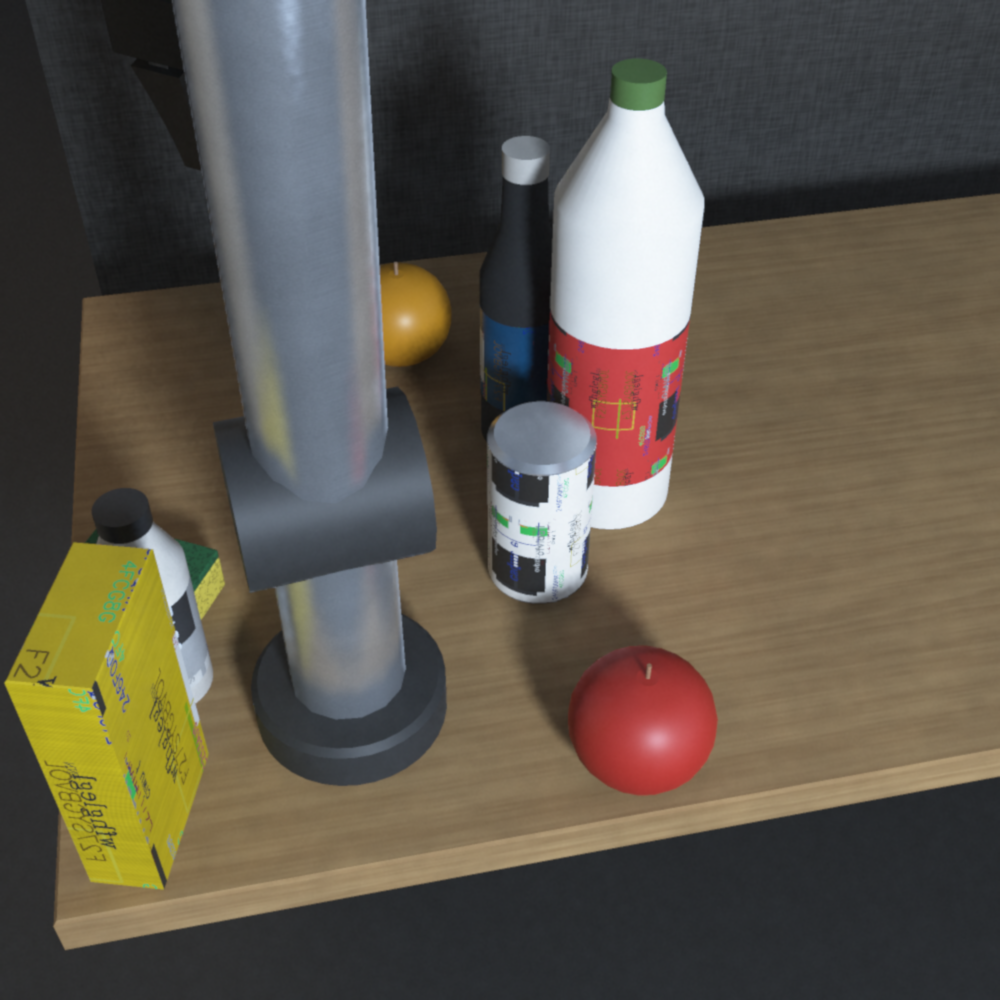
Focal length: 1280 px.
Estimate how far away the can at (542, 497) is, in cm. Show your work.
True size ≈ 13.2 cm
Endpoints: (542, 402), (542, 603)
Size in the image = 603 - 402 = 201 px
Distance = focal length · true size / size in the image = 1280 · 13.2 / 201 = 84.1 cm
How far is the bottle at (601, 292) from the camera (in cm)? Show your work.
True size ≈ 8.5 cm
Endpoints: (551, 290), (692, 296)
Size in the image = √((692 - 551)² + (296 - 290)²) = 141 px
Distance = focal length · true size / size in the image = 1280 · 8.5 / 141 = 77.2 cm
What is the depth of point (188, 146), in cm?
81.6
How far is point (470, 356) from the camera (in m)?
1.02
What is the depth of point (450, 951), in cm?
138.5
